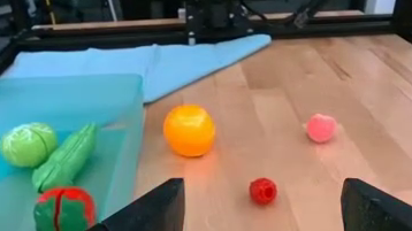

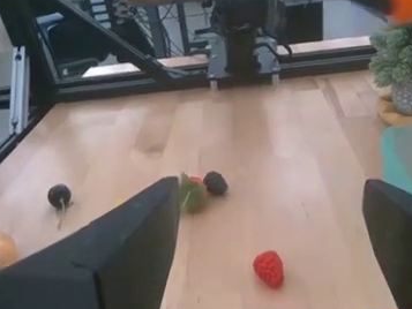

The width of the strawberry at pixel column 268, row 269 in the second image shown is 0.023 meters.
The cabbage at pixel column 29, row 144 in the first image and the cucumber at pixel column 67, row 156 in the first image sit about 0.042 meters from each other.
